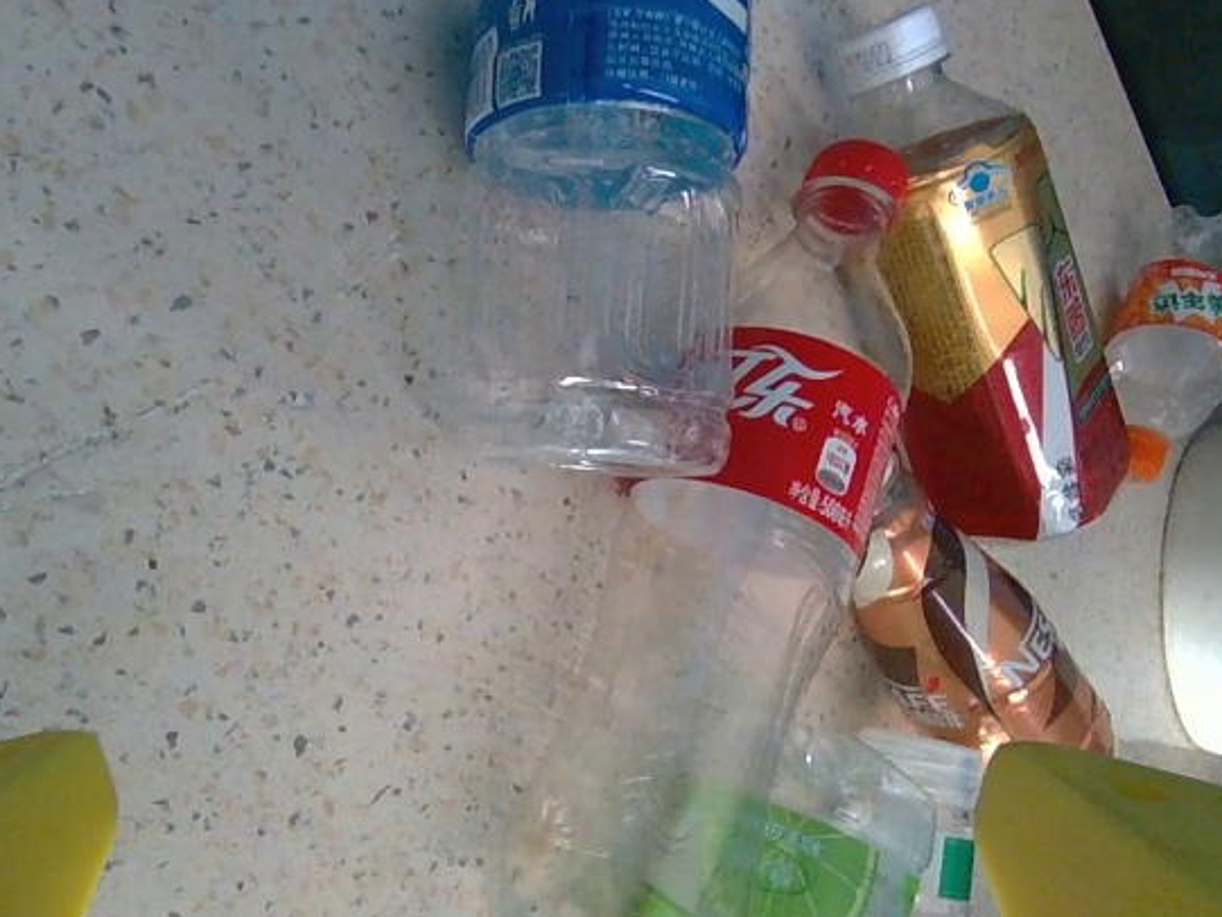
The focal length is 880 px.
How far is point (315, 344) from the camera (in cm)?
19.3
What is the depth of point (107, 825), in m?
0.095
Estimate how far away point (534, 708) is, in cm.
23.1
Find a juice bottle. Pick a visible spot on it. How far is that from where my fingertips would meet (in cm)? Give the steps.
Where the fingertips would meet: at (542, 782), depth ≈ 9.3 cm
Juice bottle: at (994, 303), depth ≈ 27.7 cm
Forward = object depth - fingertip depth = 27.7 - 9.3 = 18.4 cm
Right of the fingertips ≈ 14.6 cm
Down from the fingertips ≈ -8.4 cm
Distance = sqrt(forward^2 + right^2 + down^2) = sqrt(18.4^2 + 14.6^2 + (-8.4)^2) = 24.9 cm
